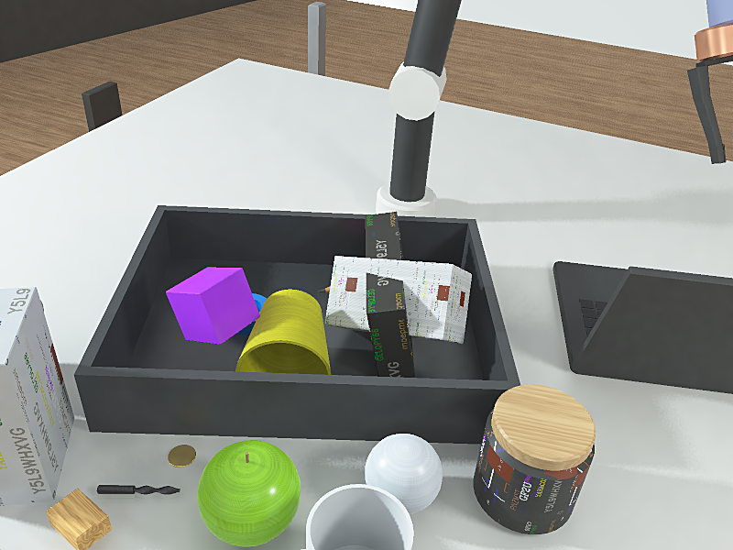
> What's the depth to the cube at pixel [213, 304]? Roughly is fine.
63cm
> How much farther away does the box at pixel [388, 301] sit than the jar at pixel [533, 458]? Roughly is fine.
14cm
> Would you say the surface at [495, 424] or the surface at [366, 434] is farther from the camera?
the surface at [366, 434]
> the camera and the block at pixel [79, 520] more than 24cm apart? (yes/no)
yes
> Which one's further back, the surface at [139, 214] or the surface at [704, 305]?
the surface at [139, 214]
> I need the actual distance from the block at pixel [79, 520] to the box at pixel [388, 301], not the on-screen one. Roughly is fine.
33cm
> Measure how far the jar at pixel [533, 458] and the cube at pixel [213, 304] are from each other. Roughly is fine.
32cm
